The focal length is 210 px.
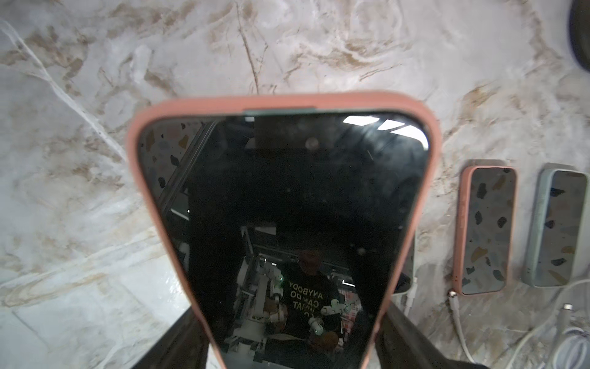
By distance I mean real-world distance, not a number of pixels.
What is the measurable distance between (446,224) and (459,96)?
0.141 metres

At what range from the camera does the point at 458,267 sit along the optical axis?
0.819 feet

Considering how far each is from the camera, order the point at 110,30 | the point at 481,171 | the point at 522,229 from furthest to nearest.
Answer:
the point at 522,229, the point at 481,171, the point at 110,30

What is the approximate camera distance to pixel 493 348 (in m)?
0.281

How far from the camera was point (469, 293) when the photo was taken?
253 mm

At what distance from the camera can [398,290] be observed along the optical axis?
232mm

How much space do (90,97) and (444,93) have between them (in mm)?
346

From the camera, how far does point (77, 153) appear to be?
170mm

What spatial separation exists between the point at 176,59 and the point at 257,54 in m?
0.070

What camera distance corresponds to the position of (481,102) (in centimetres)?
24.7

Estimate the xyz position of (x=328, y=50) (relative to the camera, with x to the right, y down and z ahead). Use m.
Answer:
(0.036, -0.131, 0.205)

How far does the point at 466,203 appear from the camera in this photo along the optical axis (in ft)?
0.792

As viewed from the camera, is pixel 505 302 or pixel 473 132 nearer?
pixel 473 132

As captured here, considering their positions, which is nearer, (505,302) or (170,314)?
(170,314)

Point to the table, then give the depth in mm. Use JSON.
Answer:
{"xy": [95, 159], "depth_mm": 173}

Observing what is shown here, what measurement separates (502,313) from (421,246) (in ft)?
0.544

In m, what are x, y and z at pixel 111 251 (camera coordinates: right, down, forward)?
(-0.157, 0.049, 0.181)

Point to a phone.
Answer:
(284, 208)

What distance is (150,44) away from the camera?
0.174 m
